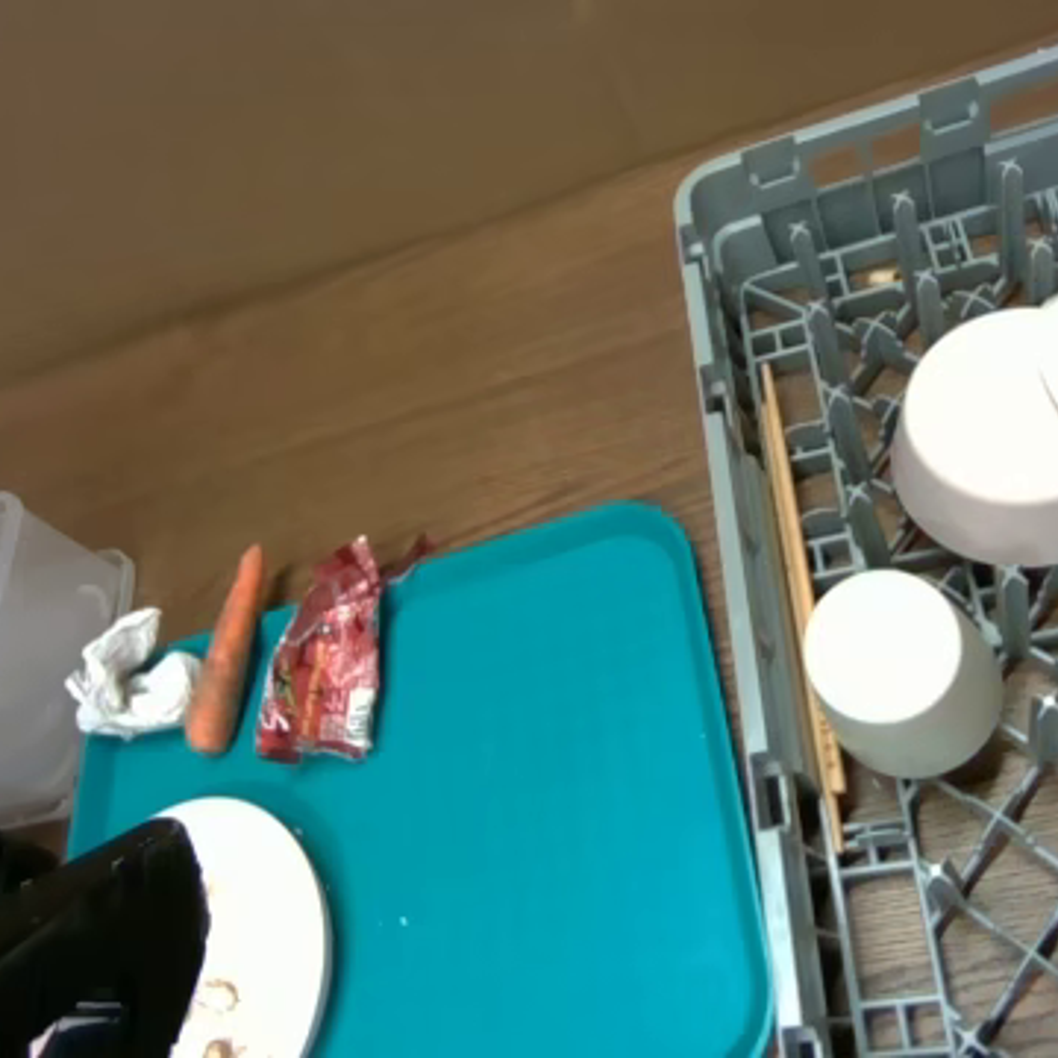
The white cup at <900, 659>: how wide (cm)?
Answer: About 5.9 centimeters across.
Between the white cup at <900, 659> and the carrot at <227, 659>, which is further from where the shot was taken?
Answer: The carrot, I'd say.
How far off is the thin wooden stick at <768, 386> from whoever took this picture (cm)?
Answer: 53.8 centimeters from the camera.
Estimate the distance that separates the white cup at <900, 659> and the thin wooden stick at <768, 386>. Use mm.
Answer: Straight line: 238 millimeters.
